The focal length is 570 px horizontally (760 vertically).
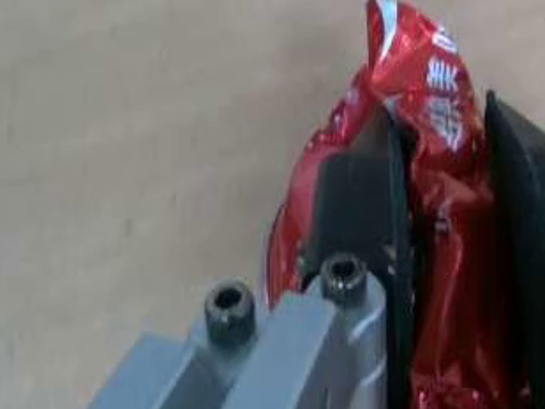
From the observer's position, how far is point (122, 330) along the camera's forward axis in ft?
0.556

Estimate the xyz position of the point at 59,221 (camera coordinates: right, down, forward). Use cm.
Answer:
(-6.2, 0.3, 18.3)

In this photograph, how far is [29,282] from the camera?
180 millimetres

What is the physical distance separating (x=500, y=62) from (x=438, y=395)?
4.04 inches

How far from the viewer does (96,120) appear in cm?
19.1

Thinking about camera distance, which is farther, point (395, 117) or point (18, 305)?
point (18, 305)

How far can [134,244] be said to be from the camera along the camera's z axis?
17.6cm

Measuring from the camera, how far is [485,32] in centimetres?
17.3

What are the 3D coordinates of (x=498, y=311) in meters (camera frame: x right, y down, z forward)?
(0.042, 0.015, 0.101)

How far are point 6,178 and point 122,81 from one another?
40 mm

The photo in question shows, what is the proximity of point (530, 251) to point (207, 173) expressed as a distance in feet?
0.356

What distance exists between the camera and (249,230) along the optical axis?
171 millimetres

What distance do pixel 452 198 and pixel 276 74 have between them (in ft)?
0.297

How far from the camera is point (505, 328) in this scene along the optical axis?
0.330ft

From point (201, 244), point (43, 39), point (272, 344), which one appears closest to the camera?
point (272, 344)

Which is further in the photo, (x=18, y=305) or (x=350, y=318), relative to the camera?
(x=18, y=305)

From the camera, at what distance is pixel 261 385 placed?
0.070 meters
